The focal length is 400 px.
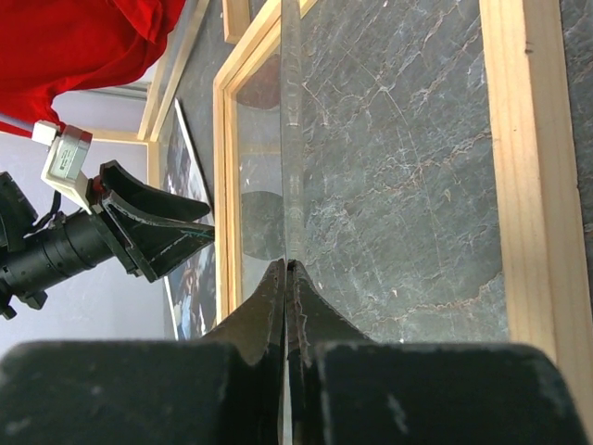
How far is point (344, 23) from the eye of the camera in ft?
0.81

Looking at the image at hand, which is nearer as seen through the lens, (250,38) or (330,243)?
(330,243)

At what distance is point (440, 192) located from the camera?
0.18m

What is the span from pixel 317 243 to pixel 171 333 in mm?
546

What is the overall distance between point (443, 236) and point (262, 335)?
0.399 feet

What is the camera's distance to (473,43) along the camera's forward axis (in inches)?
6.42

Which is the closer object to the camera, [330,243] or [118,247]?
[330,243]

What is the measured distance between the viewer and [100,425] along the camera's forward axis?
0.096 feet

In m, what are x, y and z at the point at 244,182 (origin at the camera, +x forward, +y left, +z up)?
(0.395, 0.052, 0.040)

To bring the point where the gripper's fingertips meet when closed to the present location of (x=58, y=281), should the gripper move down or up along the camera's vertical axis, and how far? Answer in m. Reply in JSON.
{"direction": "down", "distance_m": 0.043}

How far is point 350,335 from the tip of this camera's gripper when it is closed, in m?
0.07

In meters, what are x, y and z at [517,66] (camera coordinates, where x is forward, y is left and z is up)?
(0.125, -0.069, 0.048)

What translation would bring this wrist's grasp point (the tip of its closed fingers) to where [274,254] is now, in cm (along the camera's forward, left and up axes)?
(18.2, 1.4, -0.9)

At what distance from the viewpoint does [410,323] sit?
0.19 meters

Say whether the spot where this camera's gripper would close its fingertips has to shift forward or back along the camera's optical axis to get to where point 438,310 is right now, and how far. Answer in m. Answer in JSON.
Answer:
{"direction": "forward", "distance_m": 0.029}

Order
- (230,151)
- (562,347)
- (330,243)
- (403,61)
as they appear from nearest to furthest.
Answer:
(562,347)
(403,61)
(330,243)
(230,151)

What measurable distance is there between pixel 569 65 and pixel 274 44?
0.24m

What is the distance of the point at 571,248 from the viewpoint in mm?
122

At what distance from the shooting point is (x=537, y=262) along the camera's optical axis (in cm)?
11.9

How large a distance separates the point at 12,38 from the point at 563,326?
0.62 m

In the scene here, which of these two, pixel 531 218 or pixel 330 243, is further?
pixel 330 243

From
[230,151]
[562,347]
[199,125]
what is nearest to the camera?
[562,347]

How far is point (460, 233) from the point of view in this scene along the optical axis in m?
0.17

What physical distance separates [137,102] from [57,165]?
0.66 metres

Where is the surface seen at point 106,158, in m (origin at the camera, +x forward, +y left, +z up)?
(0.886, 0.426, 0.144)

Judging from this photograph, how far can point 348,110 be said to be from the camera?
0.791 feet

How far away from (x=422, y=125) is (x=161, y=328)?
0.83m
